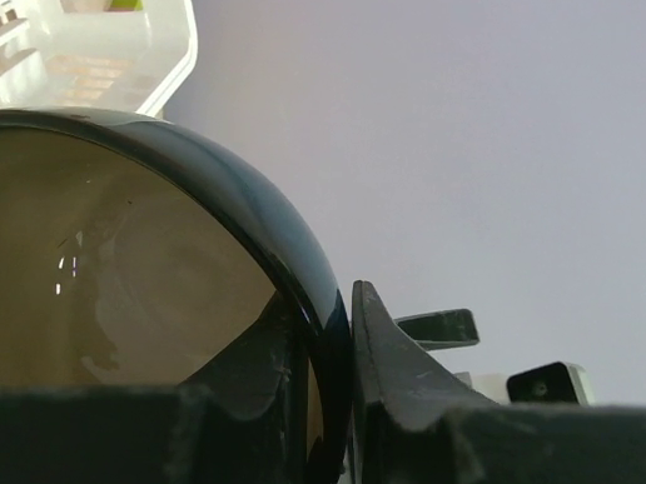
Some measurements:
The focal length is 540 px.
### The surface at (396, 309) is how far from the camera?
81.7 centimeters

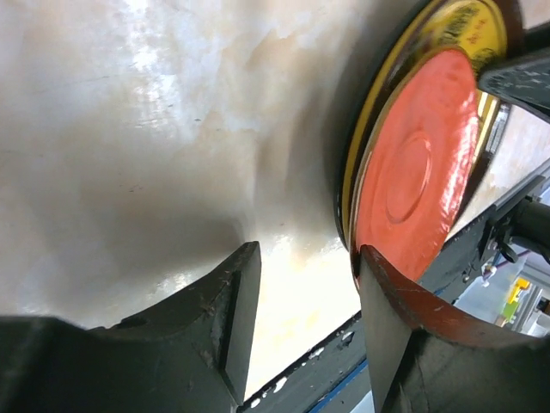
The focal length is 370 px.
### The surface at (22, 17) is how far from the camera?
8.0 centimeters

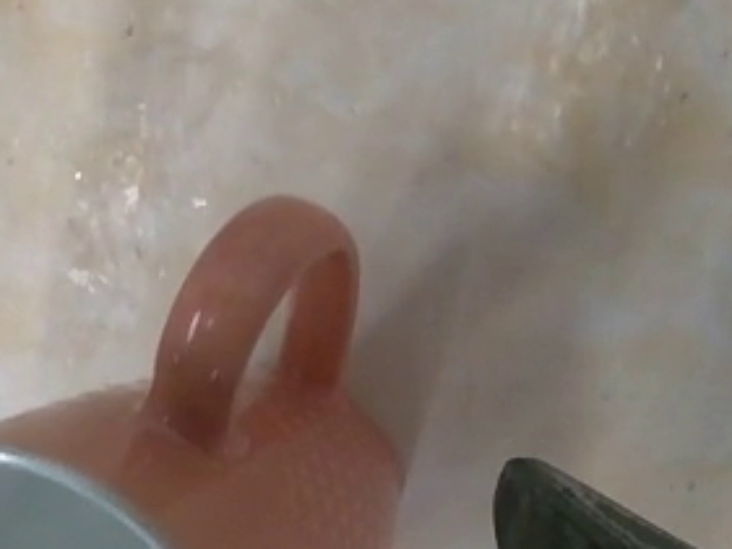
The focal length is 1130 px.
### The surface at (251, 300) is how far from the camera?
16.5 centimeters

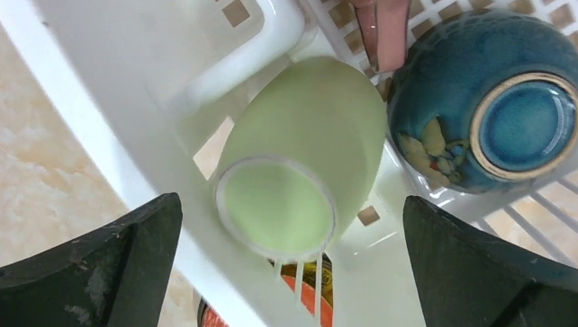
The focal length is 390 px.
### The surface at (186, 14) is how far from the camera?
26.7 centimeters

